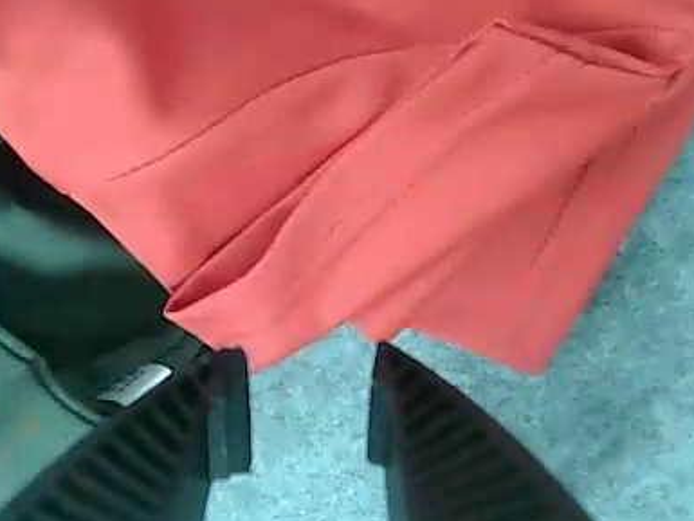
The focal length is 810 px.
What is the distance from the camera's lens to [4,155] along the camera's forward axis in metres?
0.176

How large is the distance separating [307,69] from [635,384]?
0.135 metres

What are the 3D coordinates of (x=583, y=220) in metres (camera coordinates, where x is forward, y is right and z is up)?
(0.194, 0.055, 0.009)

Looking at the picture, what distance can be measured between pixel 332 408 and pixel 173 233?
0.271 ft

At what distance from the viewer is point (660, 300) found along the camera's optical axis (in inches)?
8.70

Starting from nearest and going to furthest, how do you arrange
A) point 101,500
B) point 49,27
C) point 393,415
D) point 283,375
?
point 101,500 < point 393,415 < point 49,27 < point 283,375

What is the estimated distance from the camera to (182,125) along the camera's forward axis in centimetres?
15.1

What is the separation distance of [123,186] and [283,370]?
0.081 meters

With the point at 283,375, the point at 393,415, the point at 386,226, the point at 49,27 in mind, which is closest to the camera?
the point at 393,415

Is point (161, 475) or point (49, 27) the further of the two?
point (49, 27)

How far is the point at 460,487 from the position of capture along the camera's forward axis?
0.099 m

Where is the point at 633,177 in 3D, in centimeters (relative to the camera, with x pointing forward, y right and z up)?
(19.3, 6.6, 1.9)

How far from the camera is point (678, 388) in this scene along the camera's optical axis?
233 mm

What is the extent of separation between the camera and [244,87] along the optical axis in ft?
0.506

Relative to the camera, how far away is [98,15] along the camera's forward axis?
142 millimetres

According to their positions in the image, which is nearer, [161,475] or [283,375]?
[161,475]

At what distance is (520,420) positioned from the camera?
0.234 metres

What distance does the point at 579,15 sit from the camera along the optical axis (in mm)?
172

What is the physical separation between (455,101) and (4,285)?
0.339ft

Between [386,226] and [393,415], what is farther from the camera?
[386,226]

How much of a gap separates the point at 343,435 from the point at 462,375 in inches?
1.45

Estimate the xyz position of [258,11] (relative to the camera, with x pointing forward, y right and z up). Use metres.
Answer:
(0.154, -0.017, 0.048)

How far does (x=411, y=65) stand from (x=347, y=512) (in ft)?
0.442
